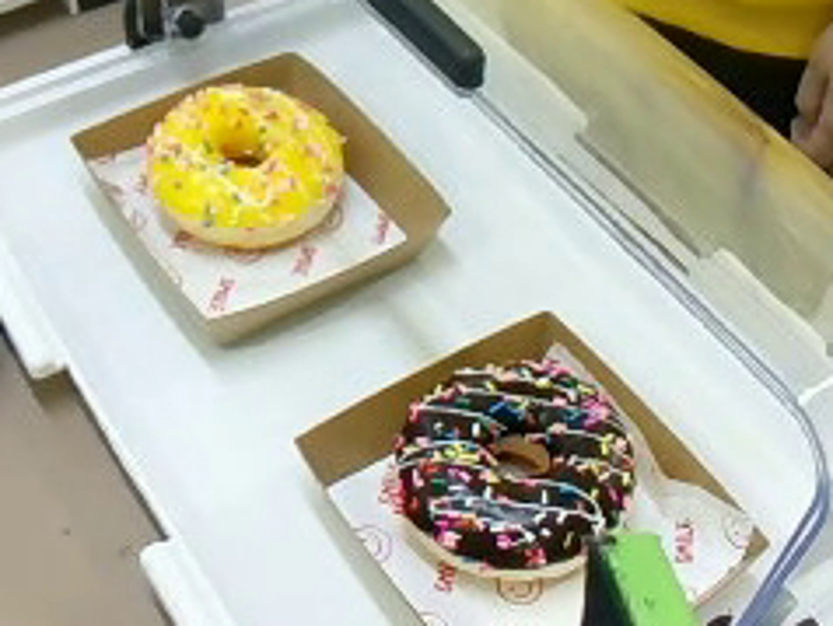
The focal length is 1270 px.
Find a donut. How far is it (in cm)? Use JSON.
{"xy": [512, 459], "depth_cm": 46.7}
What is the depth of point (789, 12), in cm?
75.4
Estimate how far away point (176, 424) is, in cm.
51.8
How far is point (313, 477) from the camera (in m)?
0.500
